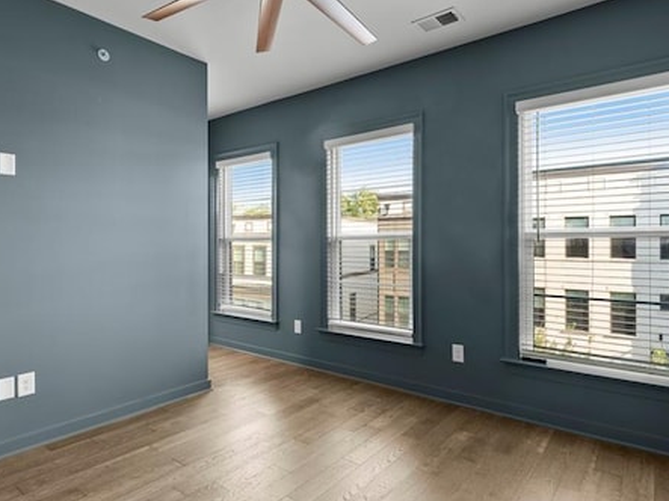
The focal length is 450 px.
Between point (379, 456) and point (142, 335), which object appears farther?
point (142, 335)

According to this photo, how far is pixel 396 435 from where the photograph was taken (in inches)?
111

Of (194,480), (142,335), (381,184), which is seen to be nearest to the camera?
(194,480)

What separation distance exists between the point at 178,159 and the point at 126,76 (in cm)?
68

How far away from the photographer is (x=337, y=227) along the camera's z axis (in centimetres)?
418

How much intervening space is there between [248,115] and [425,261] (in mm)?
2633

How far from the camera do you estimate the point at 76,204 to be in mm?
2875

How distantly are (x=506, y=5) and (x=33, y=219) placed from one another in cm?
317

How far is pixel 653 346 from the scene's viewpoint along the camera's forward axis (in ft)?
8.71

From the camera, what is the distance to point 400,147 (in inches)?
149

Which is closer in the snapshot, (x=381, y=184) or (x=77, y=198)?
(x=77, y=198)

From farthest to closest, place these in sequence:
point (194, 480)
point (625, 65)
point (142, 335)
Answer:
point (142, 335) → point (625, 65) → point (194, 480)

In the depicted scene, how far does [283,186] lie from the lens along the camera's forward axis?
178 inches

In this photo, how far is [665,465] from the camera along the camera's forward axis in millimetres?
2444

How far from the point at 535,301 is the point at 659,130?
1.25 meters

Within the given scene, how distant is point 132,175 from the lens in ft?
10.5

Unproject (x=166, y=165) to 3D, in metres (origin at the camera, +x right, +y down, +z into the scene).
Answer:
(-1.29, -0.66, 3.42)

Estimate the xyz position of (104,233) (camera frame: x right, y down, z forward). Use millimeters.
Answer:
(-1564, -119, 3036)

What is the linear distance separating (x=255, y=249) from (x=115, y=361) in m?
2.10

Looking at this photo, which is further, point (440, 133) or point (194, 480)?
point (440, 133)

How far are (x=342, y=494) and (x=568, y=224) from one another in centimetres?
214

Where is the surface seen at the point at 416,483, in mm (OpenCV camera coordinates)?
(406, 1163, 2248)

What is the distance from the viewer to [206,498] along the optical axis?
2.10 metres
